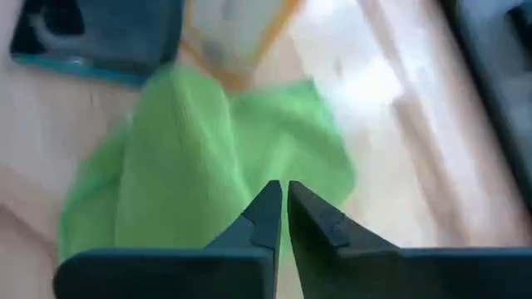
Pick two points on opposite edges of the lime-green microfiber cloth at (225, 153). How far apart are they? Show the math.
Actual size ≈ 23.6 cm
Opposite edges: (79, 167), (343, 143)
Size in the image = √((343 − 79)² + (167 − 143)²) = 265 px
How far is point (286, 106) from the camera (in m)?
0.267
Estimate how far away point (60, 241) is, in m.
0.188
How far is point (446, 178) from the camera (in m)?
0.330
